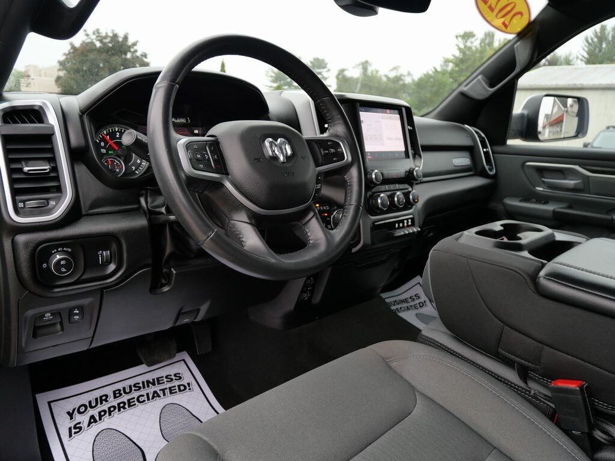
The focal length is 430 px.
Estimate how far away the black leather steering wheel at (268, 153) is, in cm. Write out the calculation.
Opposite edges: (255, 37), (255, 277)
Physical span ~ 38.3 cm
Apparent span = 277 - 37 = 240 px
Distance from the camera = focal length * physical span / apparent span = 430 * 38.3 / 240 = 68.6 cm
